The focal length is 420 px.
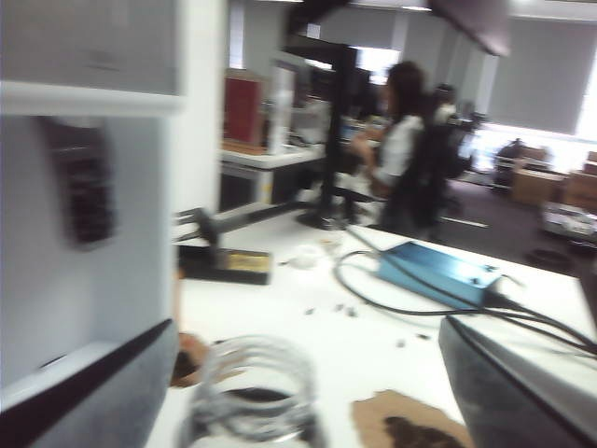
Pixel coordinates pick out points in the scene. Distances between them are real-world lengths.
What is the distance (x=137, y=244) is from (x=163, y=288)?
0.143ft

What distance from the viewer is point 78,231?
28.6 cm

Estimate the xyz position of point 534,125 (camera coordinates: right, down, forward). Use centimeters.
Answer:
(222.5, -97.5, 416.3)

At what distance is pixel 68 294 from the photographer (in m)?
0.303

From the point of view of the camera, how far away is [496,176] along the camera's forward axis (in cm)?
451.6

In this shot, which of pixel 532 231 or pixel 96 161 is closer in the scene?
pixel 96 161

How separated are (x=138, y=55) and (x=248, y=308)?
0.957 ft

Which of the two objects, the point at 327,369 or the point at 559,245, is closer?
the point at 327,369

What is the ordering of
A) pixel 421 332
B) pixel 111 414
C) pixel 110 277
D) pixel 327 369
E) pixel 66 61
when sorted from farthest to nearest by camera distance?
pixel 421 332 > pixel 327 369 > pixel 110 277 > pixel 66 61 > pixel 111 414

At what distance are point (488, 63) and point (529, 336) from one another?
4.247 meters

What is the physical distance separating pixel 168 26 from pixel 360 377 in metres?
0.315

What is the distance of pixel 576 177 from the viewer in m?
4.153

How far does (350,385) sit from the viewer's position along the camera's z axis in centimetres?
36.6

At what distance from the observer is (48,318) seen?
0.296 m

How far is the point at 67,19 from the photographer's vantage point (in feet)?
0.709

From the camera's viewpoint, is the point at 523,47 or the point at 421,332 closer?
the point at 421,332

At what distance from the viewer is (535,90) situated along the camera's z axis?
406.7cm

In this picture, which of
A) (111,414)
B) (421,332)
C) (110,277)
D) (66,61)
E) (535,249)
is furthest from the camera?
(535,249)

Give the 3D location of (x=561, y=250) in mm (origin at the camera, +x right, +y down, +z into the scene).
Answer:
(2032, 202, 3398)

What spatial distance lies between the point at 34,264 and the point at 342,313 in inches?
12.15

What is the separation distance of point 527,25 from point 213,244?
443.9 centimetres

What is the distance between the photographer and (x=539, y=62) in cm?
399.3

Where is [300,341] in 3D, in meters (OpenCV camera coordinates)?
(-0.006, 0.115, 0.422)
